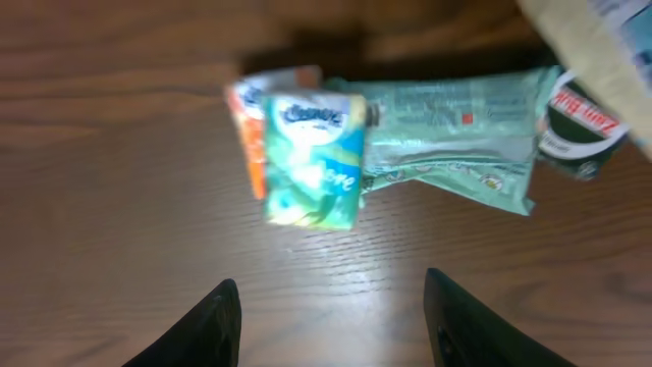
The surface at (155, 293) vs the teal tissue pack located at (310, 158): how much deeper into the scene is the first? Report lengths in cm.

10.7

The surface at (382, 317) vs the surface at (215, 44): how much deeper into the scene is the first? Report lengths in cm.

6.9

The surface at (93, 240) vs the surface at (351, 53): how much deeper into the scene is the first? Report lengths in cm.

5.9

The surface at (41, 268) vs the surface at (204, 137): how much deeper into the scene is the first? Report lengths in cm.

4.9

